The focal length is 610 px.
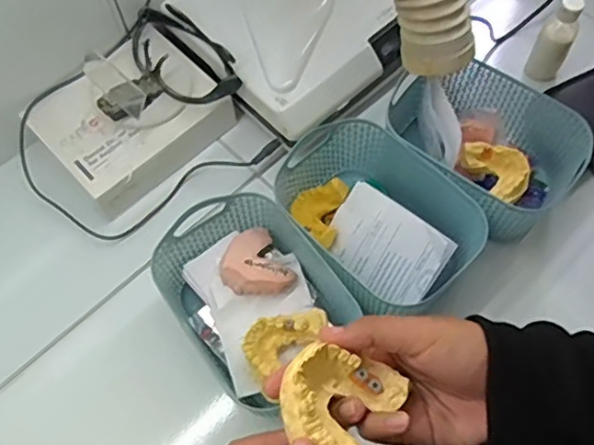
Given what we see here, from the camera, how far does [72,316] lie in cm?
60.4

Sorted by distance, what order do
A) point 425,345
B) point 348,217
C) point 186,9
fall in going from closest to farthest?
point 425,345, point 348,217, point 186,9

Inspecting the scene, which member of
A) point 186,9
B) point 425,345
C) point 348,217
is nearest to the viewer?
point 425,345

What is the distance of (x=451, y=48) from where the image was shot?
0.507 metres

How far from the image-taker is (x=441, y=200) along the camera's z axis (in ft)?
1.707

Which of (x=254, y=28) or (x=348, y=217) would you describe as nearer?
(x=348, y=217)

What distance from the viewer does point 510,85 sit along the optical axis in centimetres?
55.6

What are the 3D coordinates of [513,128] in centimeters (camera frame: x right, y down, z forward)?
(20.7, -9.0, 58.8)

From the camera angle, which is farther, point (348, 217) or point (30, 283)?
point (30, 283)

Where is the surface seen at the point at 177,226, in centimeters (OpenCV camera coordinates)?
(-9.7, 0.3, 49.7)

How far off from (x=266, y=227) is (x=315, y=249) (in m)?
0.067

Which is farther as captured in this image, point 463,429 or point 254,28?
point 254,28

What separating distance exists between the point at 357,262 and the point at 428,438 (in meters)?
0.225

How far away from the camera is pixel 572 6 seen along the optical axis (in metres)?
0.568

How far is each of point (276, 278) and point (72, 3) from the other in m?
0.328

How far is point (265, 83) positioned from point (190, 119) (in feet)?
0.254

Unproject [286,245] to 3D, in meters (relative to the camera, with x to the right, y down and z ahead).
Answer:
(-0.009, 0.019, 0.531)

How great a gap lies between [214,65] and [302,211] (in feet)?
0.569

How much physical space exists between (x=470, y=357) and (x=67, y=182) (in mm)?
420

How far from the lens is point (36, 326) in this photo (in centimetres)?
59.0

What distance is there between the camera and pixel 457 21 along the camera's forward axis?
1.625ft

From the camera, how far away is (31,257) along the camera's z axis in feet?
1.976

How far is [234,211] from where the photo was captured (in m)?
0.519
